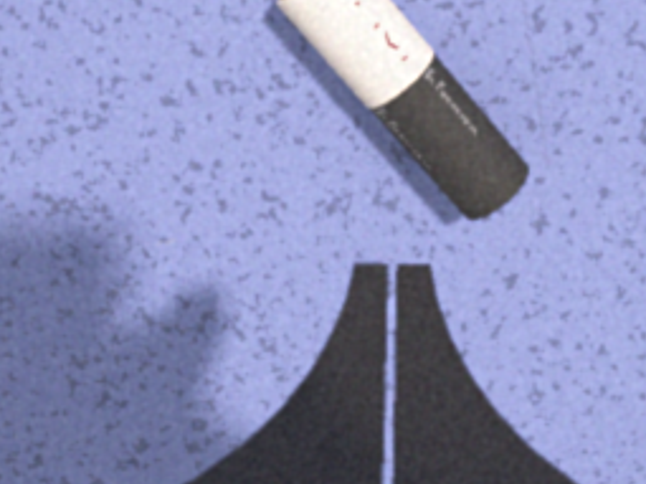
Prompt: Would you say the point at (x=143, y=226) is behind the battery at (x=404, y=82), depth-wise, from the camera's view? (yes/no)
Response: yes

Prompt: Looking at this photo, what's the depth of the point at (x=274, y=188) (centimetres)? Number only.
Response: 20.7

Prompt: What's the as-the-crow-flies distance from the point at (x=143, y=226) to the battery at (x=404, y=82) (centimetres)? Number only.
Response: 6.0

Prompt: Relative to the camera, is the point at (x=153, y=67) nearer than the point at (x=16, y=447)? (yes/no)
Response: yes

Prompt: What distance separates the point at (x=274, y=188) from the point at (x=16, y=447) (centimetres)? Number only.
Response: 8.0

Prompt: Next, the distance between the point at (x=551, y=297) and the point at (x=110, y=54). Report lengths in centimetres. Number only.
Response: 9.2

